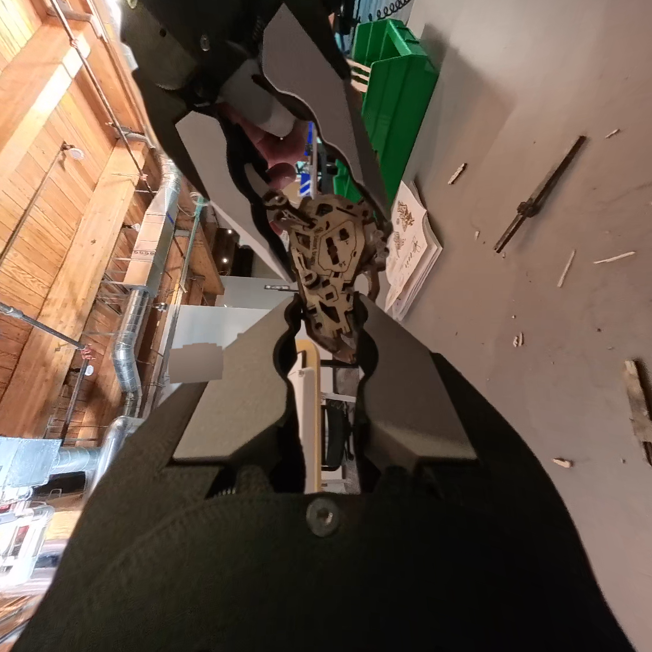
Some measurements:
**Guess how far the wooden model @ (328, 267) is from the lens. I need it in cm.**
14 cm.

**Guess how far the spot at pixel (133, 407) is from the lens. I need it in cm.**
337 cm.

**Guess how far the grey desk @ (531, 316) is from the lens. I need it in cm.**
22 cm.

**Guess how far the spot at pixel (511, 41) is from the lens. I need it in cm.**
26 cm.

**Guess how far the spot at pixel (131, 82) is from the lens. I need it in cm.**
315 cm.

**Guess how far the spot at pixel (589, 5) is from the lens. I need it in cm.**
19 cm.

